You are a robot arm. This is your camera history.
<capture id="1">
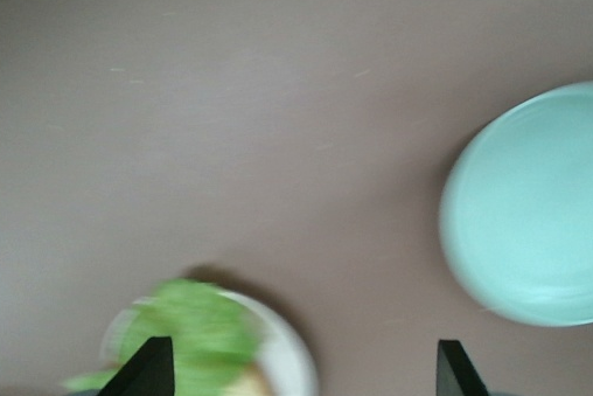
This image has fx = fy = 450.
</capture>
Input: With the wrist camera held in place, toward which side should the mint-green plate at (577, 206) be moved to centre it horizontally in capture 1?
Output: left
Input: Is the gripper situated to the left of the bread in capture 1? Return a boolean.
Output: false
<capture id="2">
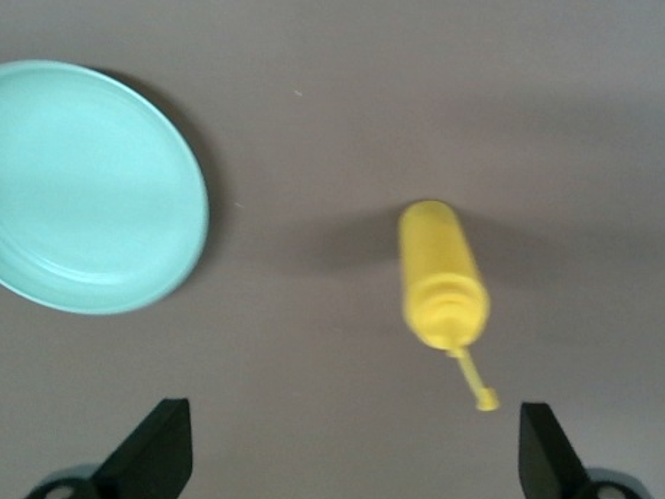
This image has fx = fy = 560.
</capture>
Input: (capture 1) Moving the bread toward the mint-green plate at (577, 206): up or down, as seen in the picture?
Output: up
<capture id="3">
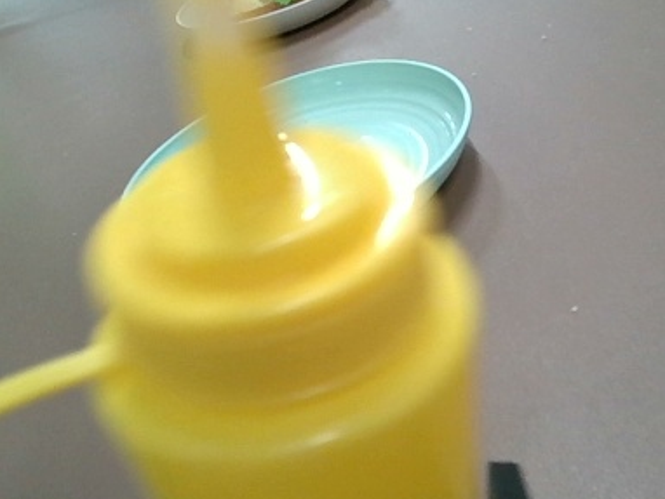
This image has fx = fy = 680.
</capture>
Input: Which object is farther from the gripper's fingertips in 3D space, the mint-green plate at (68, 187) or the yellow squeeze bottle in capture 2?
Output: mint-green plate
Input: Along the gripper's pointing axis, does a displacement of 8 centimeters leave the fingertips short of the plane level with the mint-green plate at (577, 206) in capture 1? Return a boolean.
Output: true
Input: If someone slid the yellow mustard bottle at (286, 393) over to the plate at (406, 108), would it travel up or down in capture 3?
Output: up
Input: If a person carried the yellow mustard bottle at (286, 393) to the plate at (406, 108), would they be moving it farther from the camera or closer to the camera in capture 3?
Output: farther
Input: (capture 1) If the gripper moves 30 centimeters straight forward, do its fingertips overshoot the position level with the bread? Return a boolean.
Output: true
